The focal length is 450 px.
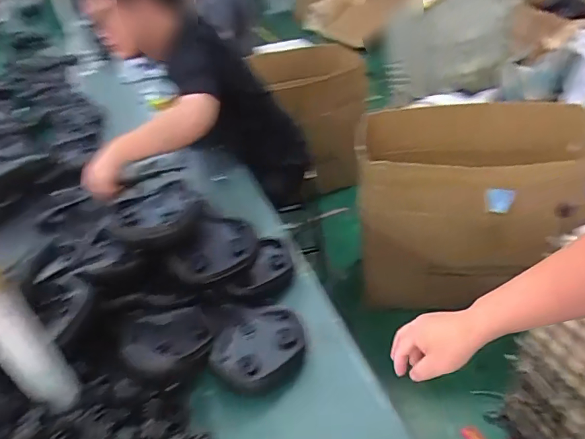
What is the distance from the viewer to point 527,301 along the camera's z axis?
52.0 cm

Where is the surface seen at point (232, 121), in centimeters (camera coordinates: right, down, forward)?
(-19.7, -32.4, 149.8)

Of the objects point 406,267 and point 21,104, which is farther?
point 21,104

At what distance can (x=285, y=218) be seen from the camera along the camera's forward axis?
229.4 centimetres

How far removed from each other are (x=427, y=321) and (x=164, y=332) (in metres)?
0.525

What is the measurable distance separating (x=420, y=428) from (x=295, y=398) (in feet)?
2.970

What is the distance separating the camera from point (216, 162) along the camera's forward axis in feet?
5.281

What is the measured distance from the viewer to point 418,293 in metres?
1.753

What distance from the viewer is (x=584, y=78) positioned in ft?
5.041

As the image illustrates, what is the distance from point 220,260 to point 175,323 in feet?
0.502

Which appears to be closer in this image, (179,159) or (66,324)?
(66,324)

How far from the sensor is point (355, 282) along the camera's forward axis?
2.150 meters

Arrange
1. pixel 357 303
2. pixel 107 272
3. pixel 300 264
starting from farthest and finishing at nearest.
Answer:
pixel 357 303 → pixel 300 264 → pixel 107 272

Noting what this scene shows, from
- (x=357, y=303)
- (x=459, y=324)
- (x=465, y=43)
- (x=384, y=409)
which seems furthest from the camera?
(x=465, y=43)

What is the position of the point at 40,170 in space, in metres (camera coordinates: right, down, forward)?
(-0.793, -0.156, 1.464)

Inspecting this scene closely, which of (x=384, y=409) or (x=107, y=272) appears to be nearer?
(x=384, y=409)

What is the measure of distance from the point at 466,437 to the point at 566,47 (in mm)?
1520

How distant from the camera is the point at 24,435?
0.674m

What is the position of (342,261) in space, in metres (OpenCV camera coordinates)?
(0.246, 0.205, 2.181)

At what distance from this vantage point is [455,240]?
1.608 metres

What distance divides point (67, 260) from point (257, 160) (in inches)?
30.39

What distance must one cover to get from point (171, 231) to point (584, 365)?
925 millimetres

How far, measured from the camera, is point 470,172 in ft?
4.591
